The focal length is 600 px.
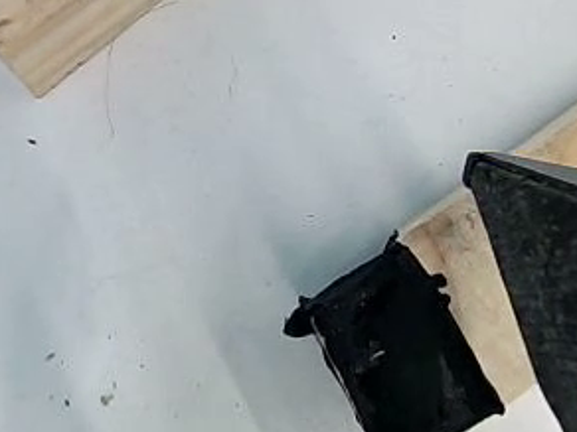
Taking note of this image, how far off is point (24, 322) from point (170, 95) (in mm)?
63

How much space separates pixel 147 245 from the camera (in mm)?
137

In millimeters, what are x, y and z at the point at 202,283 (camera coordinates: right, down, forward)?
(-20, 15, 138)

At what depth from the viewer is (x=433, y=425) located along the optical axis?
0.398 ft

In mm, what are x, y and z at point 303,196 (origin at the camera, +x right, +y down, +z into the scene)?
(3, -5, 144)

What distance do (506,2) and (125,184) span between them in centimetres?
10.7

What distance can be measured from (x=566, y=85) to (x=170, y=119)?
0.316 feet

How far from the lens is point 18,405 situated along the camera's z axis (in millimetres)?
129

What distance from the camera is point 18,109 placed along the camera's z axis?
0.138 m

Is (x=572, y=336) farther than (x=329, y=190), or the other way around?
(x=329, y=190)

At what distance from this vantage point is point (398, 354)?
123 mm

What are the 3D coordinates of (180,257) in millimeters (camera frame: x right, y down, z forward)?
(-25, 10, 138)

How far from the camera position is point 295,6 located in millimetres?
152

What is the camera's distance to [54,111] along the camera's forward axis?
0.455 feet

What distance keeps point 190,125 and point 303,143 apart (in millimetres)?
28

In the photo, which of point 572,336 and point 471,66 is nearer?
point 572,336

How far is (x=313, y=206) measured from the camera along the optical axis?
0.473ft

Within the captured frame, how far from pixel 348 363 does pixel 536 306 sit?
43mm

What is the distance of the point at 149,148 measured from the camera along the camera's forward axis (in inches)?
5.54

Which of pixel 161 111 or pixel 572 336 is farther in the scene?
pixel 161 111
